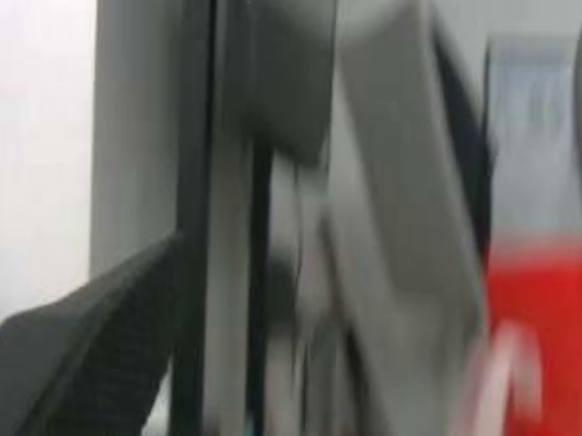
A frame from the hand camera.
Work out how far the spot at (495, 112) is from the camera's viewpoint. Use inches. about 101.0 in
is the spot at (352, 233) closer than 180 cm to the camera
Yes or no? no
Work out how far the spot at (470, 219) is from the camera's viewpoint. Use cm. about 175.3 cm
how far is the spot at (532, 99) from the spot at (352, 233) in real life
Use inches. about 40.5 in
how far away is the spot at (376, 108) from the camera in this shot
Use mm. about 1870 mm
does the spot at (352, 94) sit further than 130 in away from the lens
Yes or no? no
